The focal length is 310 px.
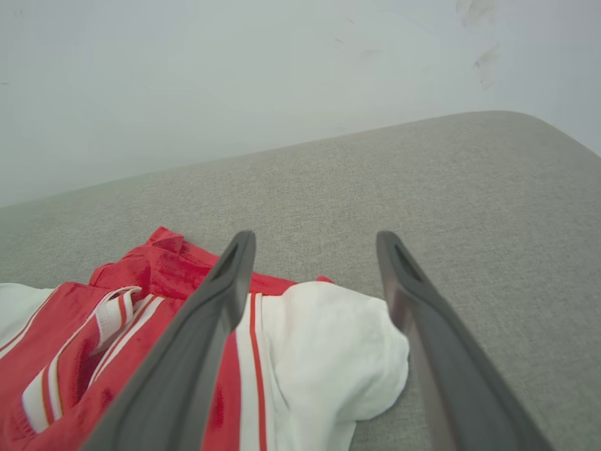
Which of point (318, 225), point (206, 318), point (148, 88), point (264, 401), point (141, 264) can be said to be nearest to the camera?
point (206, 318)

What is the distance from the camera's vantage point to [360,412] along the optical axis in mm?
167

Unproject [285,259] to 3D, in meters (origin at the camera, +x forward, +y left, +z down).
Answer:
(0.262, 0.013, 0.029)

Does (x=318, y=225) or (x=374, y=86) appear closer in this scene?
(x=318, y=225)

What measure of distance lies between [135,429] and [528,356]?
0.698 ft

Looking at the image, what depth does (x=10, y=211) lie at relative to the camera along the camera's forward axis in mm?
484

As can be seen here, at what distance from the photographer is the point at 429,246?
0.245 meters

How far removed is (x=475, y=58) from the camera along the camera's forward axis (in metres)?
0.507

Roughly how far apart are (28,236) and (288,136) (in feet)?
1.404

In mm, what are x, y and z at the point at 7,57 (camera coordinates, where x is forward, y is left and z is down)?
(502, 497, -284)

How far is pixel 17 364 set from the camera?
21.5 cm

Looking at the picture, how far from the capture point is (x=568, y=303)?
0.632 feet

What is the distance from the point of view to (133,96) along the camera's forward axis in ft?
1.794

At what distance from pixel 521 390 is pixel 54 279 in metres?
0.401

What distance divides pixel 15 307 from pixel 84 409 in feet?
0.657

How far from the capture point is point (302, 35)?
488mm

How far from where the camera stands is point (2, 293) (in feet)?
0.966

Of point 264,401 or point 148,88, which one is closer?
point 264,401

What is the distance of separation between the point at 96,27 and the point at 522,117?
25.82 inches

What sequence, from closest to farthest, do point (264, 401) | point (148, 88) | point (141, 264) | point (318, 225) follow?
point (264, 401), point (141, 264), point (318, 225), point (148, 88)

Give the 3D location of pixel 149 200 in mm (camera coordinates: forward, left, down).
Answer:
(392, 191, -32)

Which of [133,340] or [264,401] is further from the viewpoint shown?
[133,340]

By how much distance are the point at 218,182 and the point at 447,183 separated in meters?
0.266
